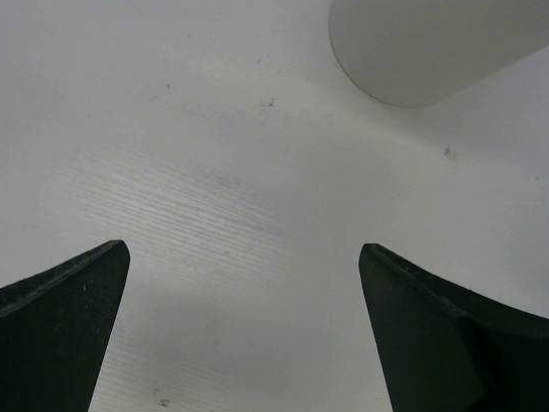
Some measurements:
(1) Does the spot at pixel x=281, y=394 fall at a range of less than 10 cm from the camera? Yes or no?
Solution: no
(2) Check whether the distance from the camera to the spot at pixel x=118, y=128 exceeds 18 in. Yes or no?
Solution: no
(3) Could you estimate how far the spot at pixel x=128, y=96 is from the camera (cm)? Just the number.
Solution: 33.7
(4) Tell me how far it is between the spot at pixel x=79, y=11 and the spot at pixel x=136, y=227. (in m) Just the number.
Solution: 0.199
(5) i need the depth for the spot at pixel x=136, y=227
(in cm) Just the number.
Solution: 32.3
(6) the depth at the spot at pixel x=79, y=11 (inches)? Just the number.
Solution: 13.3
